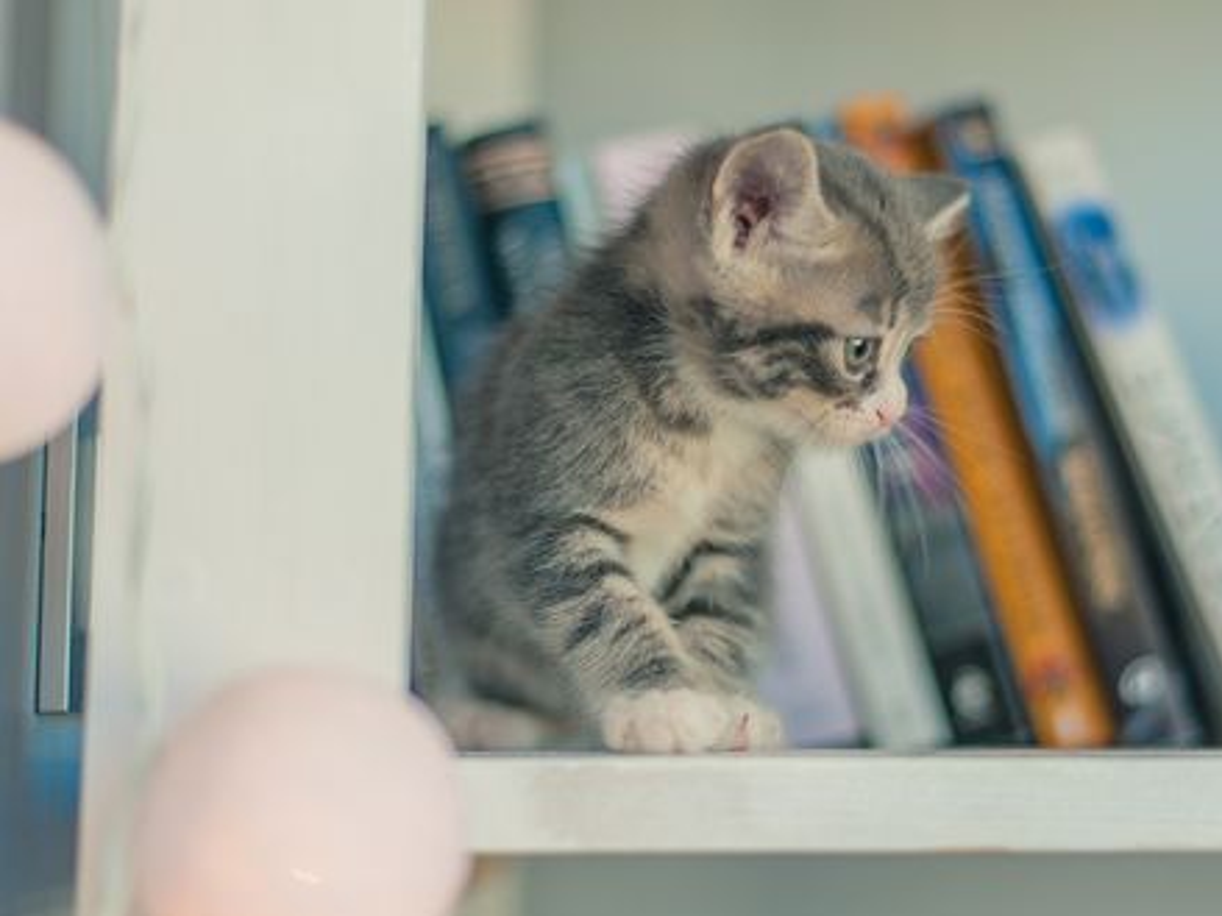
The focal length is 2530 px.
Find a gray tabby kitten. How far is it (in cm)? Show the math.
Pixel: (675, 446)
Opposite edges: (474, 747), (847, 151)
Size in pixels = √((847 − 474)² + (747 − 151)²) = 703 px
Real size ≈ 18.8 cm
Depth = focal length × real size / size in pixels = 2530 × 18.8 / 703 = 67.7 cm
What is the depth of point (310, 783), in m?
0.502
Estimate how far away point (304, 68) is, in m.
0.562
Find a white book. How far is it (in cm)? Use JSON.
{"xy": [1178, 460], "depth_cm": 76.4}
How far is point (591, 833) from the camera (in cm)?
56.4
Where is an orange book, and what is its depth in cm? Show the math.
Pixel: (997, 474)
Opposite edges: (881, 96), (1075, 747)
Size in pixels = √((1075 − 881)² + (747 − 96)²) = 679 px
Real size ≈ 20.5 cm
Depth = focal length × real size / size in pixels = 2530 × 20.5 / 679 = 76.4 cm
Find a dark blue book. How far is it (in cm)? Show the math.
Pixel: (1070, 438)
Opposite edges: (964, 109), (1164, 739)
Size in pixels = √((1164 − 964)² + (739 − 109)²) = 661 px
Real size ≈ 19.9 cm
Depth = focal length × real size / size in pixels = 2530 × 19.9 / 661 = 76.2 cm
